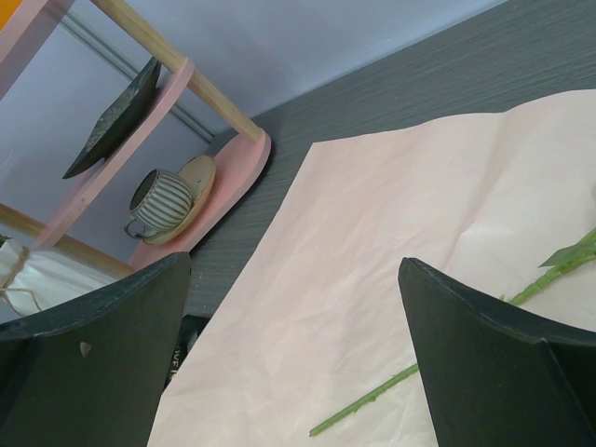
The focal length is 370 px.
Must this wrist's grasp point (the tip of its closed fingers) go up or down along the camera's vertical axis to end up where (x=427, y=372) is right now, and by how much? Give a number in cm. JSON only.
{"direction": "down", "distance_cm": 3.1}

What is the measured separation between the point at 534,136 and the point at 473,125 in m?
0.063

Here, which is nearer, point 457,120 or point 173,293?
point 173,293

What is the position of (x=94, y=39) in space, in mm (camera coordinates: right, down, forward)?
(-428, -383, 753)

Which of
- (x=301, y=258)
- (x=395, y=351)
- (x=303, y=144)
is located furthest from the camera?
(x=303, y=144)

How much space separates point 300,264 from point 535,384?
362 millimetres

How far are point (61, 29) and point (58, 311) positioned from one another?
0.867 meters

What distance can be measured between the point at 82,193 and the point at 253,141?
0.892ft

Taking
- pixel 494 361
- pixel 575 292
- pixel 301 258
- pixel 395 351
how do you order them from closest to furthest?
pixel 494 361, pixel 575 292, pixel 395 351, pixel 301 258

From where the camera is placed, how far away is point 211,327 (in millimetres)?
454

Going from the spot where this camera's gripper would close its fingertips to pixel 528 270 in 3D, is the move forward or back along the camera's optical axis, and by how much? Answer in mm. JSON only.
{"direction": "forward", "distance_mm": 105}

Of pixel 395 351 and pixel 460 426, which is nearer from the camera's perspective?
pixel 460 426

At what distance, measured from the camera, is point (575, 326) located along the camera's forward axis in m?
0.220

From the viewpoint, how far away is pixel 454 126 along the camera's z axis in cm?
37.4

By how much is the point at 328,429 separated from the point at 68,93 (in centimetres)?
78.4

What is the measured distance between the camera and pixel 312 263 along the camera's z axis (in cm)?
41.0

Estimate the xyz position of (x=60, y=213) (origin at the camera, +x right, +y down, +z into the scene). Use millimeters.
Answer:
(-366, -14, 554)

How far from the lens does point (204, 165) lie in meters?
0.666

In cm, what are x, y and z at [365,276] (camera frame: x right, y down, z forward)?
(6.3, 5.1, 34.9)

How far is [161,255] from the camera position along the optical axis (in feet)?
2.063

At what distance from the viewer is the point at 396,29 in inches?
21.30

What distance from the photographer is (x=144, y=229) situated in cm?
62.3

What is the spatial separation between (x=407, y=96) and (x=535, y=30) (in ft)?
0.468

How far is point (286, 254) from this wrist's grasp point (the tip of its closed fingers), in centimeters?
30.1

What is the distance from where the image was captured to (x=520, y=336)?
0.070 metres

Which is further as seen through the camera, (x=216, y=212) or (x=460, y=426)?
(x=216, y=212)

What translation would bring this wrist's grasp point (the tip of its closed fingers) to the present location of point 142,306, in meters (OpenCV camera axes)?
(-0.043, 0.007, -0.042)
